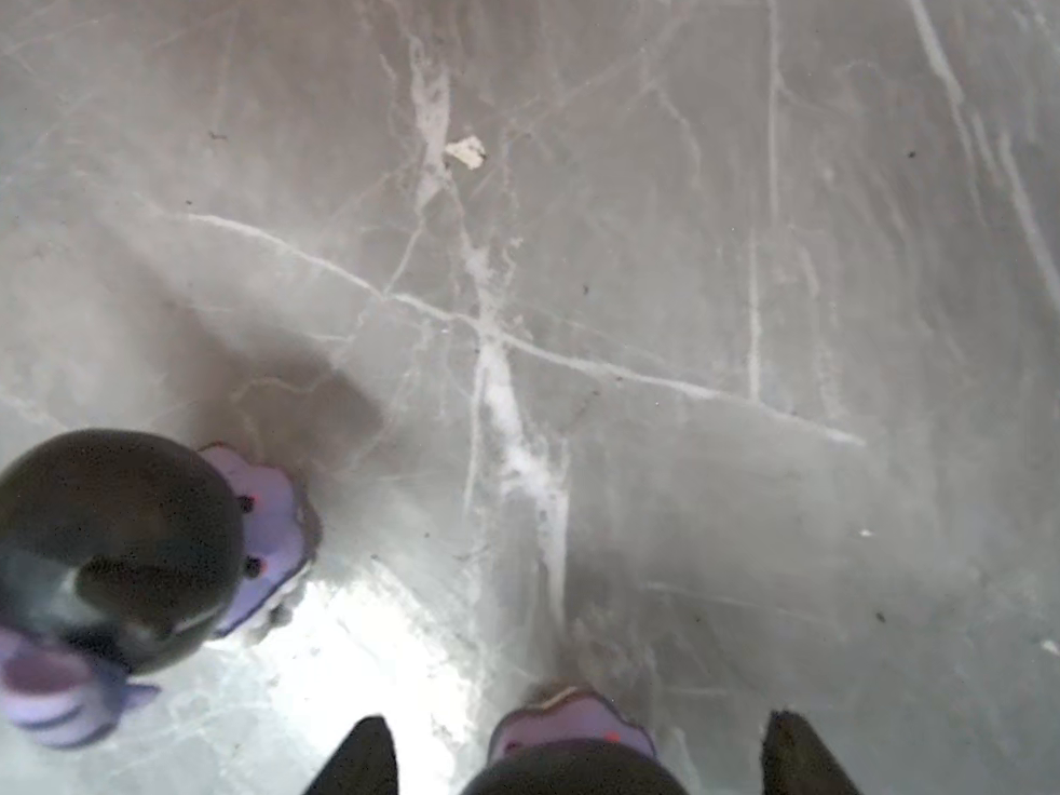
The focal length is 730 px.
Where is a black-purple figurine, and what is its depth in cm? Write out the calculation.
Pixel: (132, 542)
Edge pixels: (23, 456), (73, 746)
Span in pixels = sqrt((73 - 23)^2 + (746 - 456)^2) = 294 px
Real span: about 3.7 cm
Distance from the camera = focal length * real span / span in pixels = 730 * 3.7 / 294 = 9.2 cm
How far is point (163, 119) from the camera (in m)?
0.148
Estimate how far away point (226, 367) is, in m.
0.143
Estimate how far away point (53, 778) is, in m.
0.138
